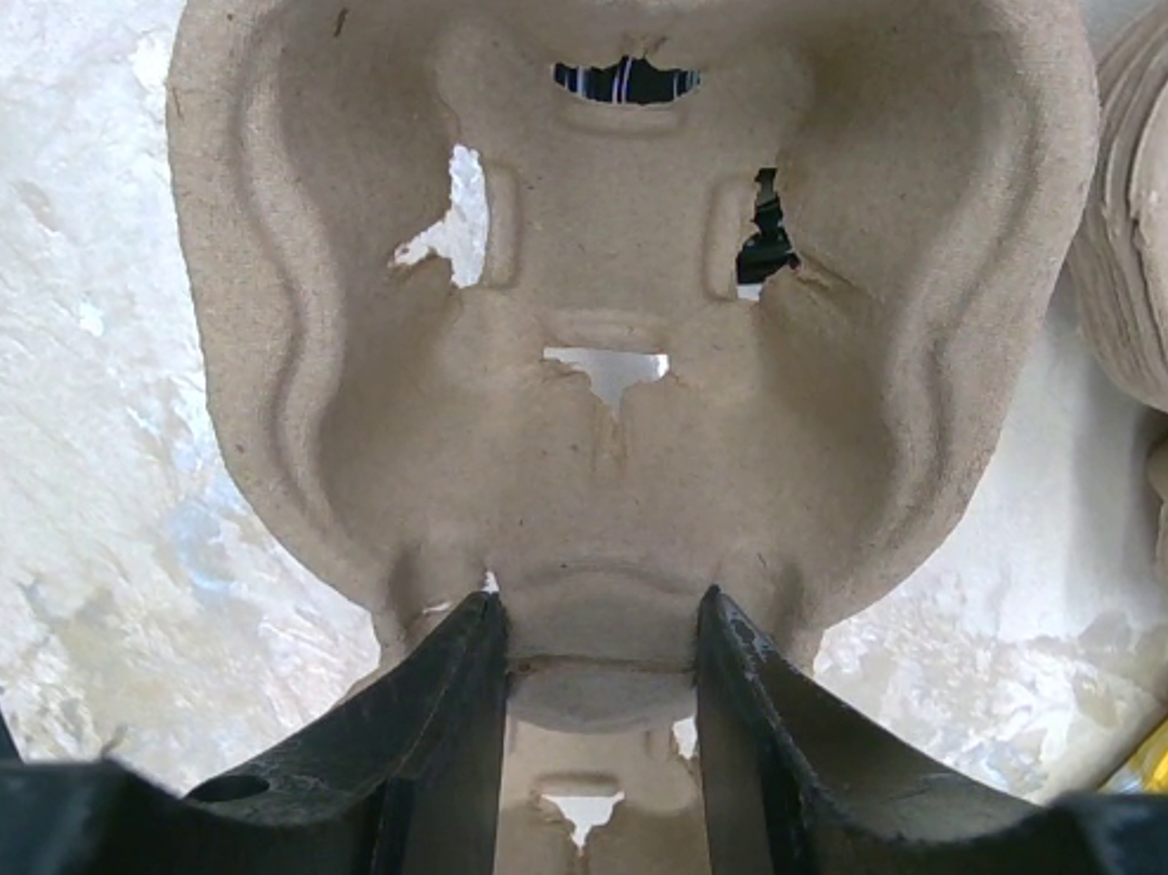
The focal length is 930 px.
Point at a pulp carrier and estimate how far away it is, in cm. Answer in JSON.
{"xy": [618, 275], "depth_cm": 15.0}
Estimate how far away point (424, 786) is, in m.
0.079
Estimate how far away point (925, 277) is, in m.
0.115
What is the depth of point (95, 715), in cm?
30.3
